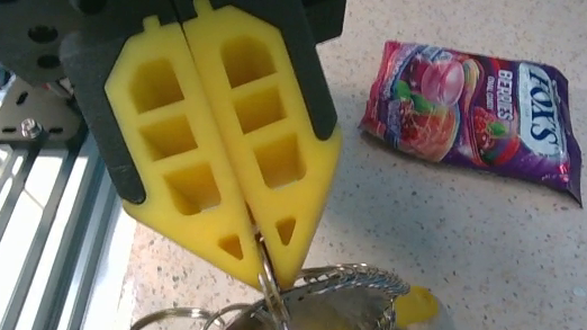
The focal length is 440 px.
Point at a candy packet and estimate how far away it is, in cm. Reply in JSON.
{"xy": [443, 105], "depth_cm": 32.4}
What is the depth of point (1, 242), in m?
0.282
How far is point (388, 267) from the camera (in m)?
0.277
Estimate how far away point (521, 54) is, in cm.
41.1
